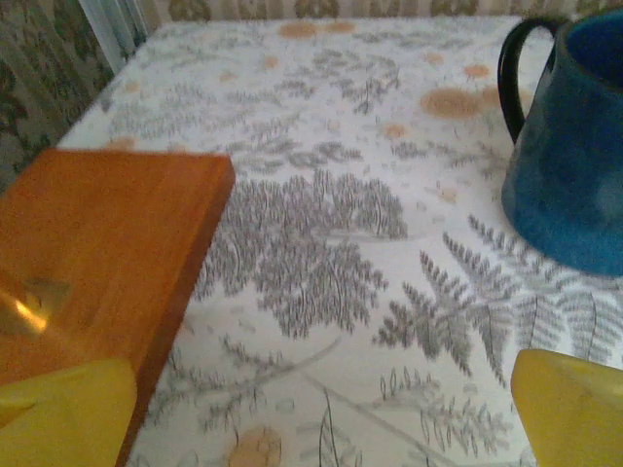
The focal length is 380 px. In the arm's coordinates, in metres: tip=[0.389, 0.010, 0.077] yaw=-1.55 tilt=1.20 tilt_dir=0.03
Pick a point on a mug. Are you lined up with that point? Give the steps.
Mug: pixel (574, 146)
Spot straight below the gripper: (329, 439)
Offset right in the picture: about 0.097 m
Offset up in the picture: about 0.081 m
Picture right, in the arm's axes = (cos(yaw), sin(yaw)) = (cos(-1.55), sin(-1.55)) = (0.021, -1.000)
Picture up, in the arm's axes = (-sin(yaw), cos(yaw)) = (1.000, 0.021)
Move = offset right * picture right + offset up * picture up = 0.097 * (0.021, -1.000) + 0.081 * (1.000, 0.021) = (0.083, -0.095) m
Goal = tip + move = (0.389, 0.010) + (0.083, -0.095) = (0.472, -0.085) m
Length of the move = sqrt(0.083^2 + (-0.095)^2) = 0.126 m
Lined up (within 0.02 m)? 0.126 >= 0.02, so no
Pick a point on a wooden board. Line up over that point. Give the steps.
Wooden board: pixel (97, 254)
Spot straight below the gripper: (329, 439)
Offset right in the picture: about -0.106 m
Offset up in the picture: about 0.077 m
Picture right, in the arm's axes = (cos(yaw), sin(yaw)) = (cos(-1.55), sin(-1.55)) = (0.021, -1.000)
Picture up, in the arm's axes = (-sin(yaw), cos(yaw)) = (1.000, 0.021)
Move = offset right * picture right + offset up * picture up = -0.106 * (0.021, -1.000) + 0.077 * (1.000, 0.021) = (0.075, 0.108) m
Goal = tip + move = (0.389, 0.010) + (0.075, 0.108) = (0.464, 0.118) m
Length of the move = sqrt(0.075^2 + 0.108^2) = 0.131 m
Lined up before the move (within 0.02 m)? 0.131 >= 0.02, so no
